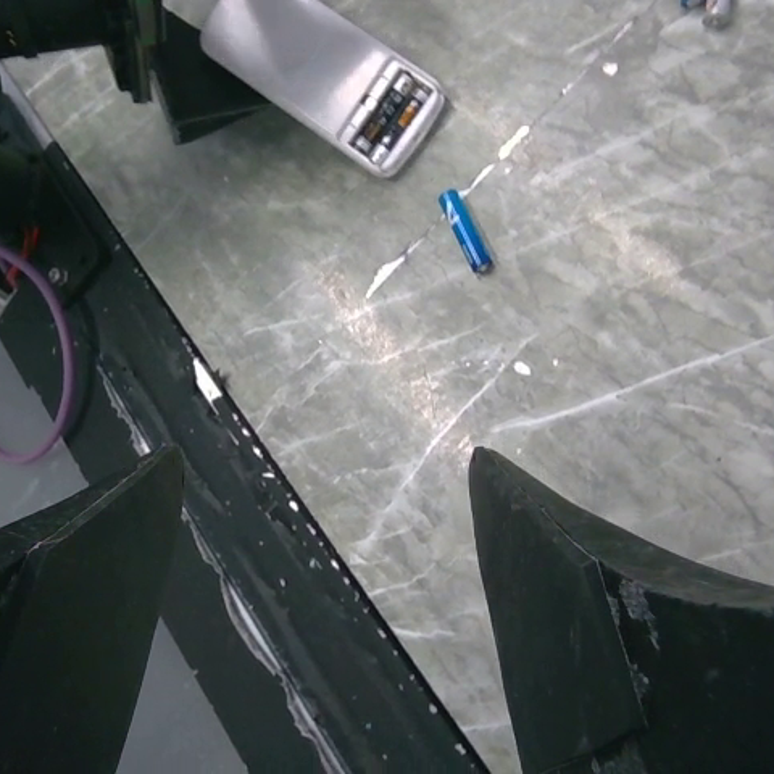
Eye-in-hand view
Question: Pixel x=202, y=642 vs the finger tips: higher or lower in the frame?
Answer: Lower

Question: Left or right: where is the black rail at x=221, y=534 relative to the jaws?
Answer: left

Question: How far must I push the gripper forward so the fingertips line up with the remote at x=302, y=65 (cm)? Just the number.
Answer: 26.5

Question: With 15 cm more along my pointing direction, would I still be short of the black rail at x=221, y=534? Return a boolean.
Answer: False

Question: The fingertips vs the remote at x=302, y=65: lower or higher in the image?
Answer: Lower

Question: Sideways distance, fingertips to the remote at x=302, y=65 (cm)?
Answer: left: 2.0

